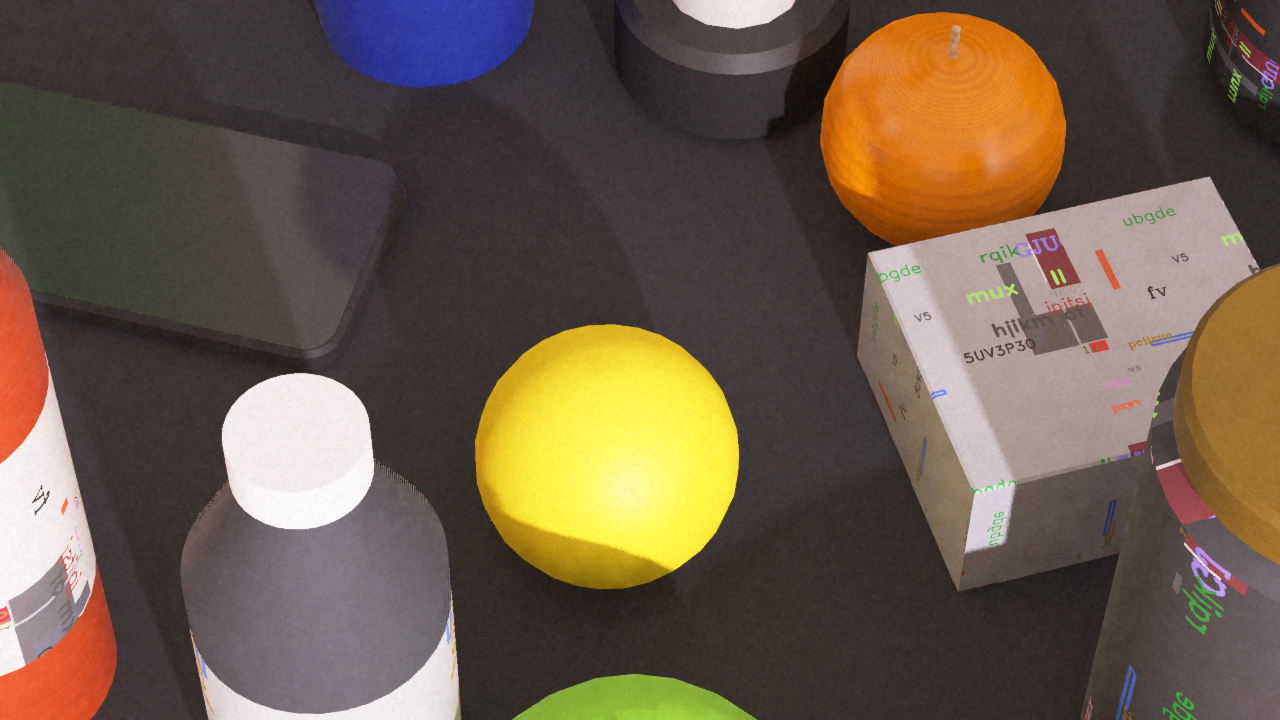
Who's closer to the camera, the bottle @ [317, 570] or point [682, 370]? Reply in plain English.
The bottle @ [317, 570] is nearer.
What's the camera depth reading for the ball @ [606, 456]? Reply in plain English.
28.2 inches or so.
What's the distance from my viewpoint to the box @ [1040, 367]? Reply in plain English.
29.7 inches, roughly.
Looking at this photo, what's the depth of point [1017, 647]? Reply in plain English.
Depth: 29.8 inches.
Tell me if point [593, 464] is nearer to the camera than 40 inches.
yep
